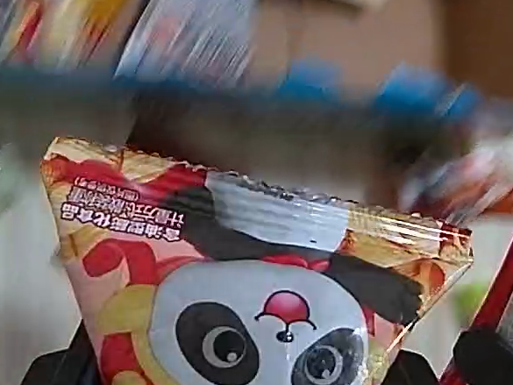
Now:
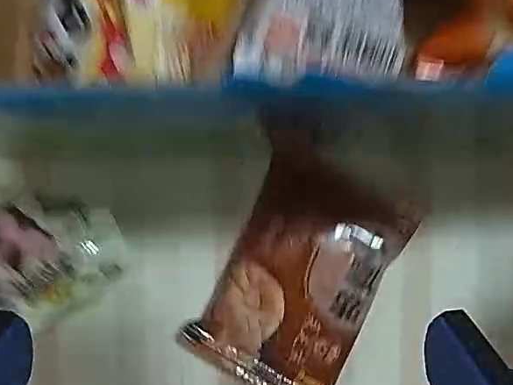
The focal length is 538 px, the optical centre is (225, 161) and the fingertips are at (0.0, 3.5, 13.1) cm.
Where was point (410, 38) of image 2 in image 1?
[255, 49]
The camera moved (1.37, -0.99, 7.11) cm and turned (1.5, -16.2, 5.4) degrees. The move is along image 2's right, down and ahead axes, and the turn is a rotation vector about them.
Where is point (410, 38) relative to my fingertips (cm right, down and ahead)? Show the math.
Same point in image 1: (255, 49)
Lens distortion: too large to triangulate
Depth by eye: about 20.0 cm
Right of the camera: about 7.3 cm
Down from the camera: about -4.9 cm
Offset = (right, down, depth) - fingertips = (7.3, -4.9, 20.0) - (0.0, 3.5, 13.1) = (7.3, -8.4, 6.9) cm
Would closing now pinch that exact spot? no
